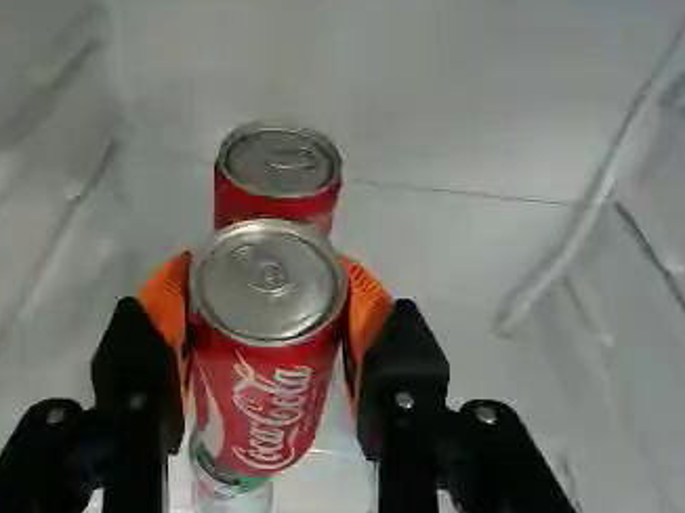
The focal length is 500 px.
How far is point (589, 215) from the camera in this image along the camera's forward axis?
42.1 cm

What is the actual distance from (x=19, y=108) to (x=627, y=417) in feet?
1.39

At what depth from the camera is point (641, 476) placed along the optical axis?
14.24 inches

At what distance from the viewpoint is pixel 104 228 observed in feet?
1.17

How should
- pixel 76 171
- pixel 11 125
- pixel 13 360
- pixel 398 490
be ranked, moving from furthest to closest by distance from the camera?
pixel 76 171 > pixel 13 360 > pixel 11 125 > pixel 398 490

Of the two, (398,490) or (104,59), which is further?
(104,59)

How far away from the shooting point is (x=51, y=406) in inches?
4.70

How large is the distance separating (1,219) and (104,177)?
0.13 metres

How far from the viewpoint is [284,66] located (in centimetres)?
33.4

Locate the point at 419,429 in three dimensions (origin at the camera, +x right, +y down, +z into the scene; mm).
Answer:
(18, 41, 129)

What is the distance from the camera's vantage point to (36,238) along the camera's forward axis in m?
0.26

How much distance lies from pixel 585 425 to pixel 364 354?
13.40 inches

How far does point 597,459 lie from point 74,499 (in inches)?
15.20

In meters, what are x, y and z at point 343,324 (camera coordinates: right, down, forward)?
(0.000, 0.021, 0.159)

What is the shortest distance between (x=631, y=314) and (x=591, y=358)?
54 millimetres

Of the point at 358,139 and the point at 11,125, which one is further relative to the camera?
the point at 358,139

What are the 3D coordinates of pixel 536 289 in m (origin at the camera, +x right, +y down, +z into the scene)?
(0.170, 0.027, 0.478)

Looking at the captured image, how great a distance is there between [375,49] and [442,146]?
0.305 feet

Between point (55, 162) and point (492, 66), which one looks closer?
point (55, 162)

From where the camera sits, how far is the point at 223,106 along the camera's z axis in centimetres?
35.4

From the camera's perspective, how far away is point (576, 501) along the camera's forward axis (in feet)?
1.38

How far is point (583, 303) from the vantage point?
0.43 metres

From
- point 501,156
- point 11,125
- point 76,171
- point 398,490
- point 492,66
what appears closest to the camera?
point 398,490
